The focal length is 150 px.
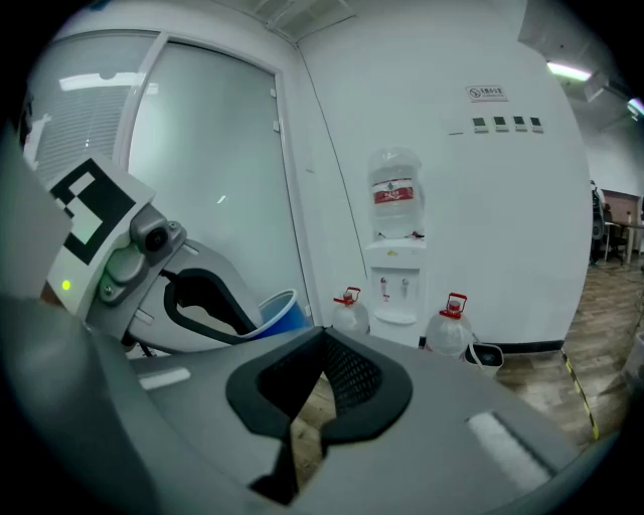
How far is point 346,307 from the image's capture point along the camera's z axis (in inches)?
37.83

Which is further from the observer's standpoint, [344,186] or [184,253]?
[344,186]

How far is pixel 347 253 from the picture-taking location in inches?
44.11

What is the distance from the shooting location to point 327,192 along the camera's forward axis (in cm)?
110.3

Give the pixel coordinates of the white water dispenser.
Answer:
[394, 273]

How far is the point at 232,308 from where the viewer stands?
109 mm

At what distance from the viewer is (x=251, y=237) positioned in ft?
2.645

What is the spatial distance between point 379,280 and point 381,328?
314mm

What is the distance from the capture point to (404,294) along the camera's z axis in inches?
28.71

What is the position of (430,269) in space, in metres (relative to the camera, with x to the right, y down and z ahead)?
(0.641, 0.086, 0.812)

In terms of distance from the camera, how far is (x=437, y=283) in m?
0.800

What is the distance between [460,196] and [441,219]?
170mm

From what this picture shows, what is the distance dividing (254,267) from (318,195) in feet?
2.348

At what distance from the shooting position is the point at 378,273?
770mm

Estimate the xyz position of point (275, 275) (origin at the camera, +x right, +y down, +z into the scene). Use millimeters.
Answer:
(-309, 128, 929)

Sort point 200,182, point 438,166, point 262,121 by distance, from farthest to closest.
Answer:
point 262,121 → point 438,166 → point 200,182

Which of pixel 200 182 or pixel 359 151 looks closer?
pixel 200 182

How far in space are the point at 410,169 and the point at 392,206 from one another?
197 mm
